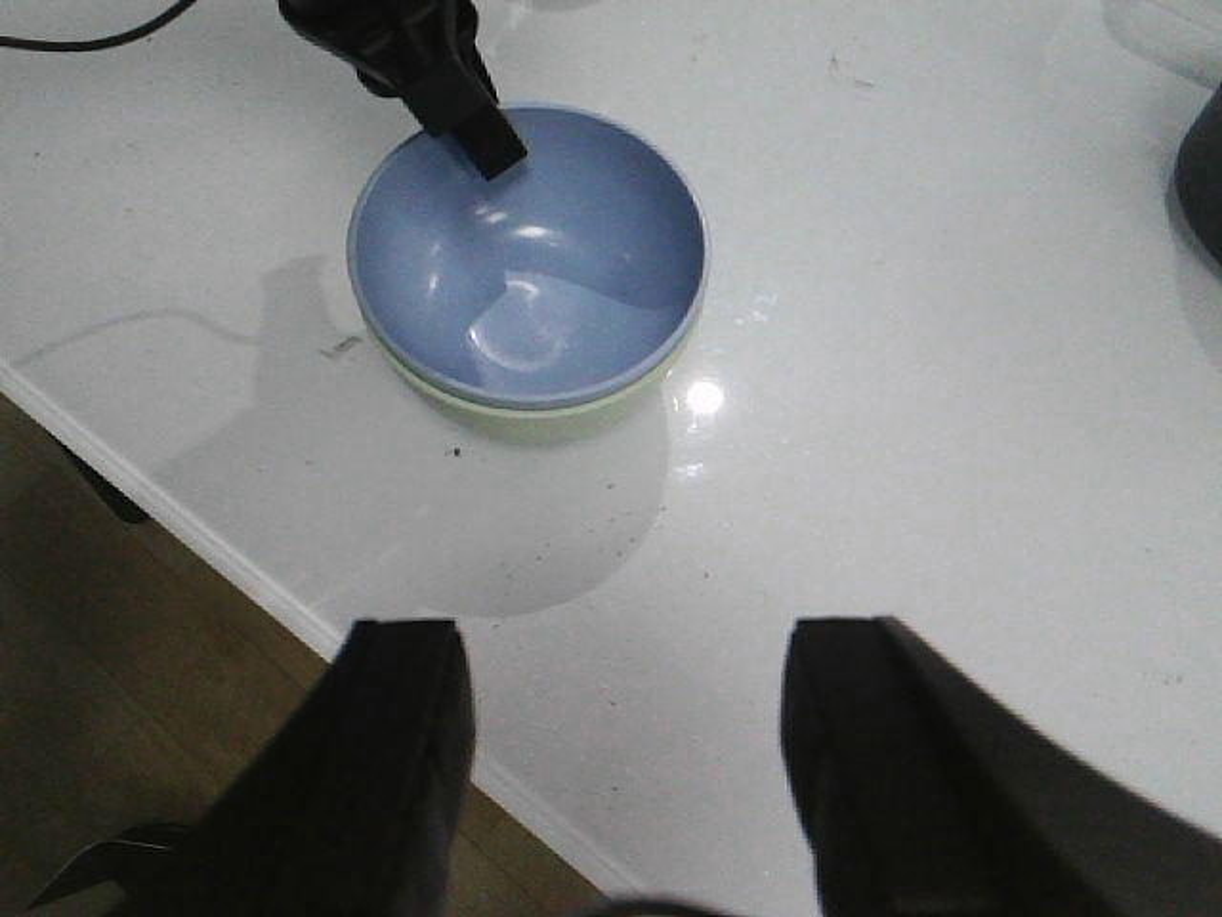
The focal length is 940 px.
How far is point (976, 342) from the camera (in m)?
0.43
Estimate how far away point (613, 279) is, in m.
0.40
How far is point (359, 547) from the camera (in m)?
0.37
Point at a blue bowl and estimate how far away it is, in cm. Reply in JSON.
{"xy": [537, 287], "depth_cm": 40.8}
